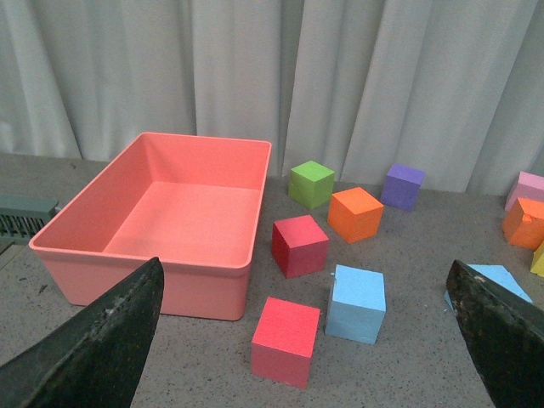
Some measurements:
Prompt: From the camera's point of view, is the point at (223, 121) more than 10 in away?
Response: yes

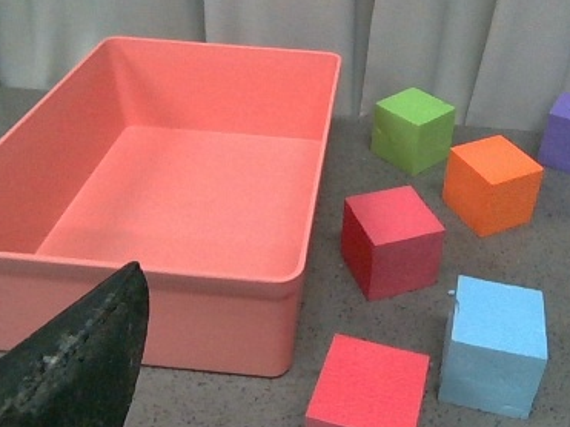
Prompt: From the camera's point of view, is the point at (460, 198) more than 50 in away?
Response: no

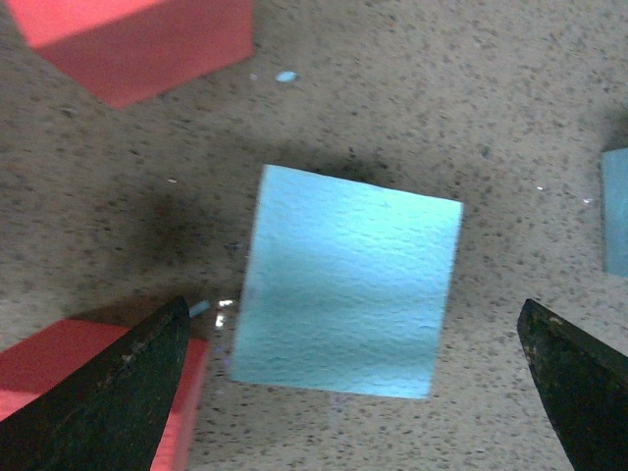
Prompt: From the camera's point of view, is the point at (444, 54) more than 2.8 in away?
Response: yes

